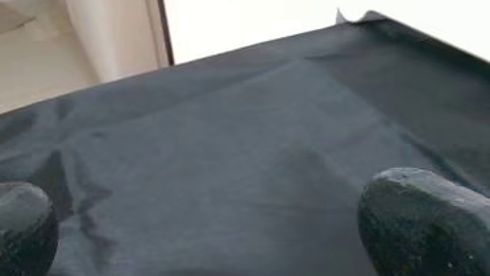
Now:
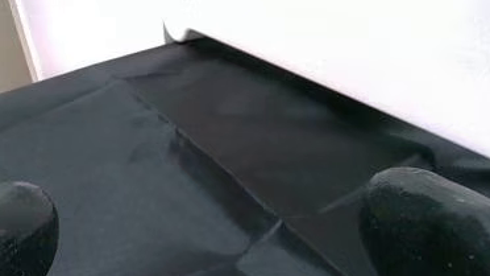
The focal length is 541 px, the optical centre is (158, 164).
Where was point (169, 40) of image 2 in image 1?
[341, 20]
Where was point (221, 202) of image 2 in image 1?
hidden
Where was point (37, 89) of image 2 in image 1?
[208, 64]
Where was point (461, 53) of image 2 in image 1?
out of view
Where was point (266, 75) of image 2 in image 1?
[474, 63]
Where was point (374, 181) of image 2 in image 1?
on the gripper
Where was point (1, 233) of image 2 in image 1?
on the gripper
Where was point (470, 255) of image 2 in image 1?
on the gripper
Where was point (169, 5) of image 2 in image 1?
out of view
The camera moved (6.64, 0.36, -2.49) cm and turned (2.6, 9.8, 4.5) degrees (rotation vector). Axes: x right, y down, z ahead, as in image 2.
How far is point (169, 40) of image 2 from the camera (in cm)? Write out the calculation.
In image 1: (341, 20)
Lens distortion: small
Without the rotation = (341, 20) rotated by (-2.6, -9.8, -4.5) degrees = (231, 41)
Disparity in x = 231 - 169 = 62 px
Pixels from centre = 231 - 158 = 73 px
Depth = (focal length * move right - pixels from centre * move ahead) / disparity = (541 * 6.64 - 73 * (-2.49)) / 62 = (3592.24 - (-181.77)) / 62 = 3774.01 / 62 = 60.9 cm
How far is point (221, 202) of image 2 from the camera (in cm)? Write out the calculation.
In image 1: hidden, so can't triangulate
Depth by eye ≈ 30.8 cm
